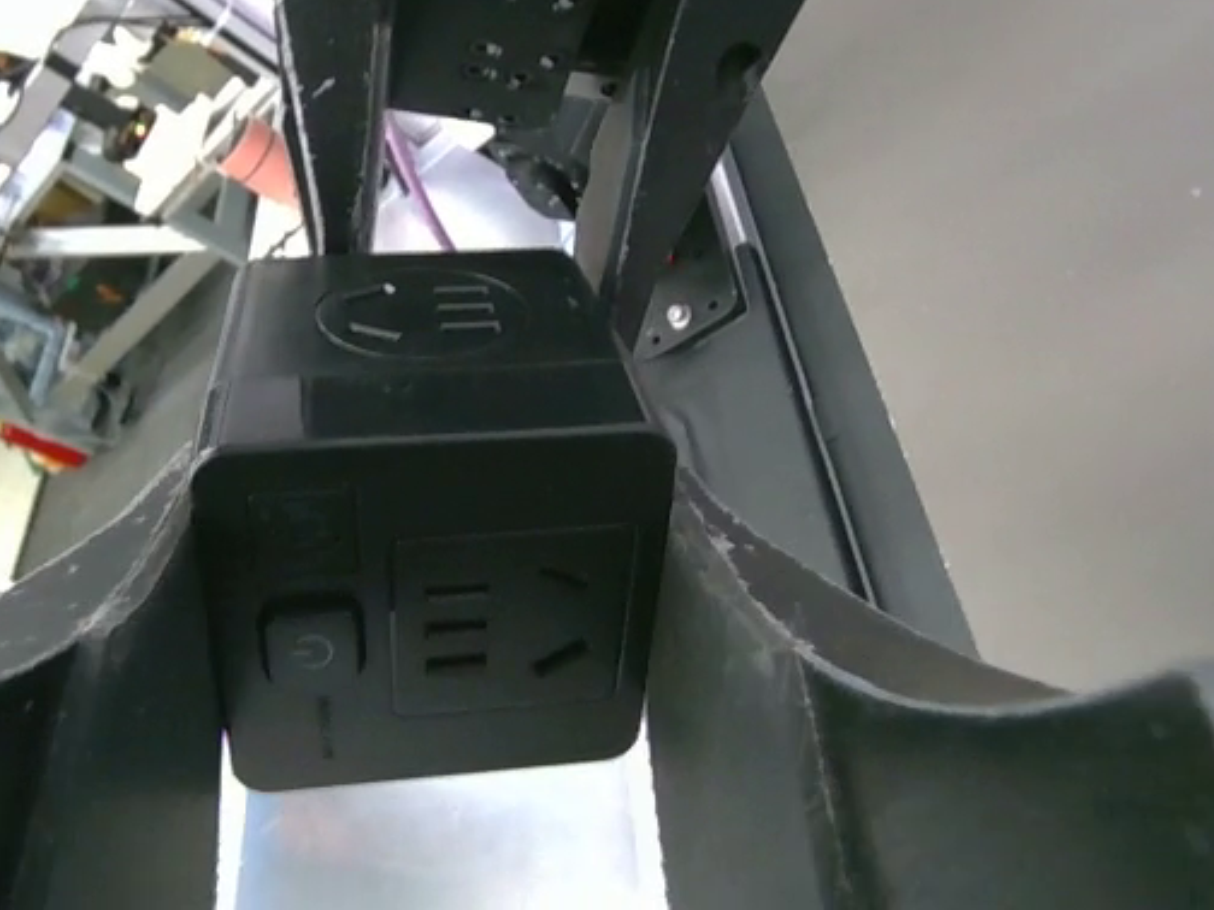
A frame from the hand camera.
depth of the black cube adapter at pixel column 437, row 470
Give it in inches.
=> 4.4 in.
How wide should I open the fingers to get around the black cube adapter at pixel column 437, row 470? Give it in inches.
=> 2.2 in.
